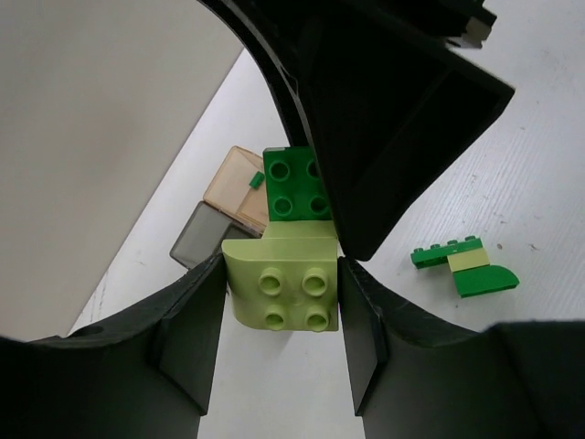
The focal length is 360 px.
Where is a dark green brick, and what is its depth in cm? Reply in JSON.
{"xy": [294, 183], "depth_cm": 15.7}
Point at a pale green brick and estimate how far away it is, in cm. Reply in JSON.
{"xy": [283, 288], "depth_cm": 13.1}
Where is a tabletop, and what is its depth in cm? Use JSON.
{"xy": [530, 183], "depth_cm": 34.5}
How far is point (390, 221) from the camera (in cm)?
13.7
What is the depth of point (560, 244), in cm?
31.8
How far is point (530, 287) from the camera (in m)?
0.318
